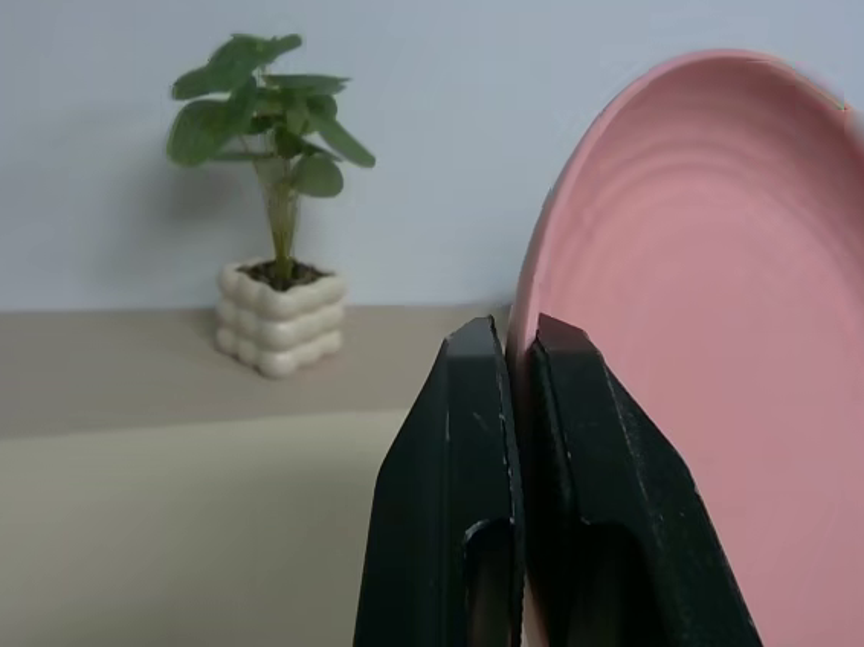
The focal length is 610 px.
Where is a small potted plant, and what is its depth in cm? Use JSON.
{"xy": [248, 113], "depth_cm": 43.2}
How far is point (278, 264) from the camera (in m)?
0.533
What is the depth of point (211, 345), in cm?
54.6
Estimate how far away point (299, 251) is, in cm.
62.5
